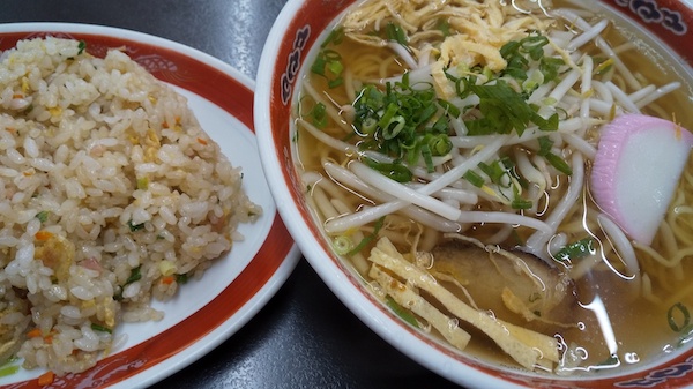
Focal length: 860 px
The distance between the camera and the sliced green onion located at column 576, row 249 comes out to 313 mm.
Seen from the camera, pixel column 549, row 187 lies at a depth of 321 mm.
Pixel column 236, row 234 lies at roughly 356 mm from the camera.
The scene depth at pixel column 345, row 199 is 320 mm.
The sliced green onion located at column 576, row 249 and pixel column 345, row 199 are 86 mm apart.
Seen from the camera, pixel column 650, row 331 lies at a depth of 299 mm.
